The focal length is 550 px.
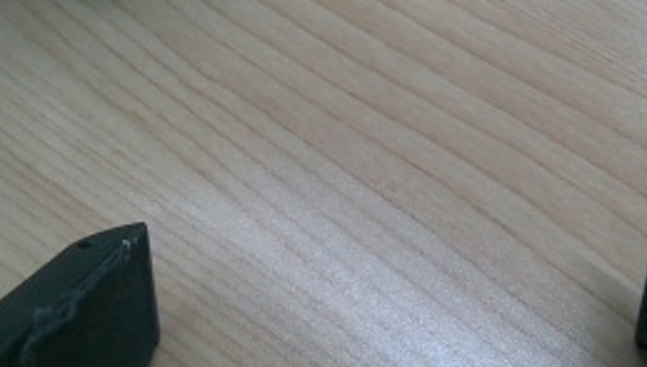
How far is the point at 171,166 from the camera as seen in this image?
119 mm

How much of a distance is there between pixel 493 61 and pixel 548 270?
5.4 centimetres

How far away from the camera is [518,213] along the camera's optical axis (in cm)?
11.0

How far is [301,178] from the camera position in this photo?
116 millimetres

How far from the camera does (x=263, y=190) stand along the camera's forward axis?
0.115 meters

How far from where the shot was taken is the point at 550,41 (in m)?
0.133

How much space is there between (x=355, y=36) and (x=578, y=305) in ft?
0.265

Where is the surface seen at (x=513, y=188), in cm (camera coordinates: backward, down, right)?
(-11.3, 0.1, 4.0)

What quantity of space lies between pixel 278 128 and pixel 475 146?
0.044 m

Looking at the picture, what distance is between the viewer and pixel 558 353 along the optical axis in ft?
0.312

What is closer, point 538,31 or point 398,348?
point 398,348

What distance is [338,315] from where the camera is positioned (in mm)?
101

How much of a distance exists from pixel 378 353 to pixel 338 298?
1.3 centimetres

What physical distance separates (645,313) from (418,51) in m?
0.078

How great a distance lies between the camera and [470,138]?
0.392ft

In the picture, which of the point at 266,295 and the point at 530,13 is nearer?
the point at 266,295

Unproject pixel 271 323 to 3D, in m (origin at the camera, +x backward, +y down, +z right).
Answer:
(-0.101, 0.026, -0.010)

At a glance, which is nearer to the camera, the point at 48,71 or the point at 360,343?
the point at 360,343

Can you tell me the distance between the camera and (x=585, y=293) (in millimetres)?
100

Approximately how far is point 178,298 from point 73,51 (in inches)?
2.85

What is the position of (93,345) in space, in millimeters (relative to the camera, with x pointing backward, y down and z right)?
(-69, 21, -29)
